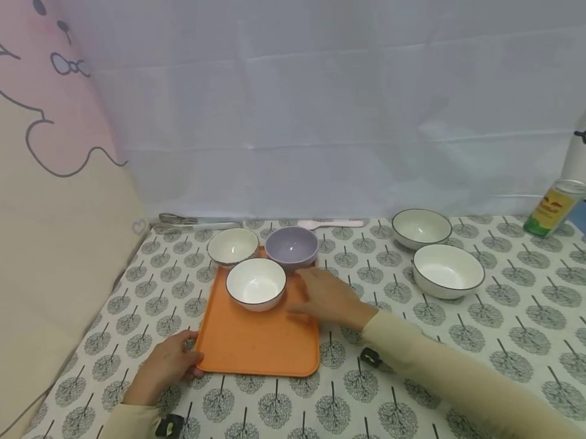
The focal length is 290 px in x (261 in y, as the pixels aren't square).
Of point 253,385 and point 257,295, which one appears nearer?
point 253,385

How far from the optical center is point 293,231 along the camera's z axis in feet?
2.177

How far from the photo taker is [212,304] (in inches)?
22.25

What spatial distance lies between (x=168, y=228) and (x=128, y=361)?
36.7cm

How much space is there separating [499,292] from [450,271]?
0.302 feet

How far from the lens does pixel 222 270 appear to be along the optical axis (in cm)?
62.2

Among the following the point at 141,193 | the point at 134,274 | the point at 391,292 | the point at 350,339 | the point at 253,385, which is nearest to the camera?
the point at 253,385

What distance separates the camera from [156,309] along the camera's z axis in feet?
1.887

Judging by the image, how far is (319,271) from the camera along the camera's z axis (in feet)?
1.701

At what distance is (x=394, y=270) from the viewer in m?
0.613

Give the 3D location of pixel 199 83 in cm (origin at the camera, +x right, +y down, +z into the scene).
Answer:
(-18.9, -30.7, 57.4)

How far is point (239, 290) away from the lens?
1.910ft

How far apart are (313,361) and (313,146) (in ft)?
1.538

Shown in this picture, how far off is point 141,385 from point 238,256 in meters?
0.316

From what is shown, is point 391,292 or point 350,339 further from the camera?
point 391,292

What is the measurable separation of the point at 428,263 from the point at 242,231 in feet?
1.280

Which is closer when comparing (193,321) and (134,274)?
(193,321)

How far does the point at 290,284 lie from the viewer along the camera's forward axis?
60.6 centimetres

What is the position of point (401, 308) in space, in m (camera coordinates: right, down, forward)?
(0.195, 0.179, 0.550)

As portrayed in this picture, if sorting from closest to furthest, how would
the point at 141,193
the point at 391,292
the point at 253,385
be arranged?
the point at 253,385
the point at 391,292
the point at 141,193

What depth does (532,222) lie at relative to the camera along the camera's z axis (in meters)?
0.653

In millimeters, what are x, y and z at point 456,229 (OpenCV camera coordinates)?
(361, 25, 691)

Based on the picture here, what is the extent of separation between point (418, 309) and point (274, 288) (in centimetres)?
26.6
